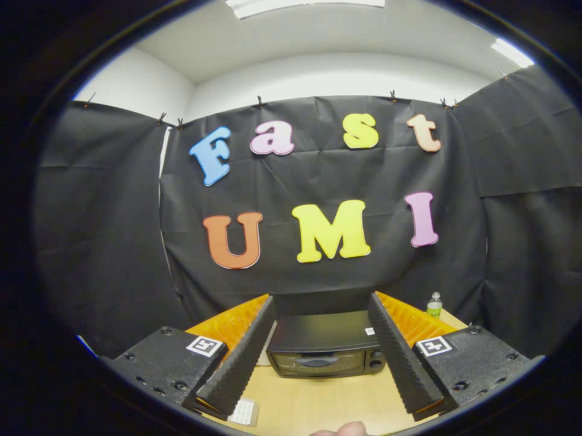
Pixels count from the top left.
Question: At what distance from the camera does the toaster oven at 325,345 appear?
Answer: 40.2 centimetres

Question: How far is the surface at 313,113 from me, looking through this camera?
Answer: 100.3 centimetres

Question: In this picture, how far from the camera is the surface at 354,179?
Answer: 91.3 centimetres

Question: Tell me the distance from the camera to the surface at 238,181.
Answer: 98.6 centimetres

Question: How far away from the viewer does the surface at 157,231 sit?
Answer: 94.9 centimetres

